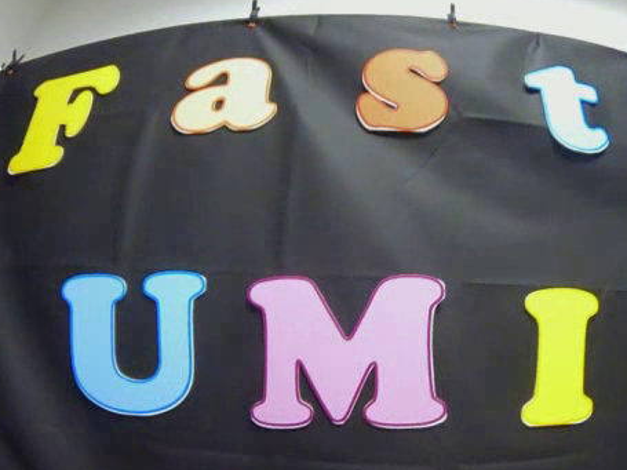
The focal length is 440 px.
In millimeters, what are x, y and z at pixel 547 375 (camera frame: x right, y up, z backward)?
(453, -310, -740)

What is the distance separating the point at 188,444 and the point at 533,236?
86.1cm

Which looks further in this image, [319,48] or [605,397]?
[319,48]

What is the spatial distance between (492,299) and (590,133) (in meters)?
0.535

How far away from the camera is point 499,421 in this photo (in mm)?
725

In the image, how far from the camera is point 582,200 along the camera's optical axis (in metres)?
0.845

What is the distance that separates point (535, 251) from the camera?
32.17 inches

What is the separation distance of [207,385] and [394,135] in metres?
0.695

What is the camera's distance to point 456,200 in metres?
0.863

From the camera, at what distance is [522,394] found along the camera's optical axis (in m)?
0.735

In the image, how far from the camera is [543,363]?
748 millimetres

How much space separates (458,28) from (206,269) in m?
0.919

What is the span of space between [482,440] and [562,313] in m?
0.336

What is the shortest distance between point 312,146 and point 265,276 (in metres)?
0.317

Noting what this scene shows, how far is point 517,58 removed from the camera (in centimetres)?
97.6

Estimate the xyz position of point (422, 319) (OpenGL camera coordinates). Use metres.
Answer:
(0.202, -0.179, -0.798)

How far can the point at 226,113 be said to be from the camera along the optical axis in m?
0.970

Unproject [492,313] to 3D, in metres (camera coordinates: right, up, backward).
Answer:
(0.341, -0.169, -0.789)

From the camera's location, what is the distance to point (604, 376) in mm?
721

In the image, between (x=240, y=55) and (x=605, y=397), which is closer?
(x=605, y=397)

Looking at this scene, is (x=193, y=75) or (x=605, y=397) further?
(x=193, y=75)
